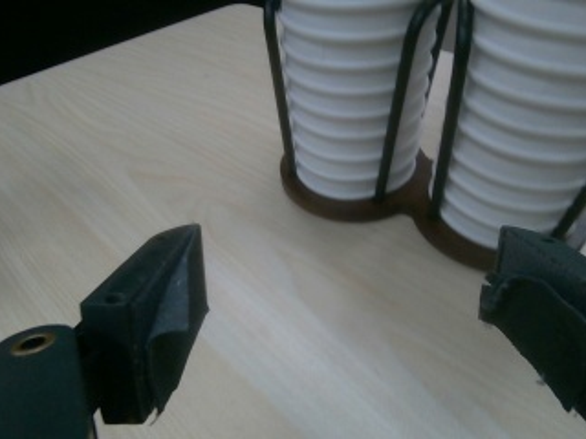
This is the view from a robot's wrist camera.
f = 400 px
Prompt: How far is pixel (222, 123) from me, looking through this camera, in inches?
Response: approx. 14.7 inches

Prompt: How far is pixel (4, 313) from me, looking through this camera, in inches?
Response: approx. 9.4 inches

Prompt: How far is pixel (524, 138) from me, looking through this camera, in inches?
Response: approx. 6.9 inches

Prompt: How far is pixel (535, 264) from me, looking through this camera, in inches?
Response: approx. 3.2 inches

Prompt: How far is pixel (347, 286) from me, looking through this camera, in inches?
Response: approx. 9.1 inches

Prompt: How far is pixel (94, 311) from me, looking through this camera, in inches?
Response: approx. 2.5 inches

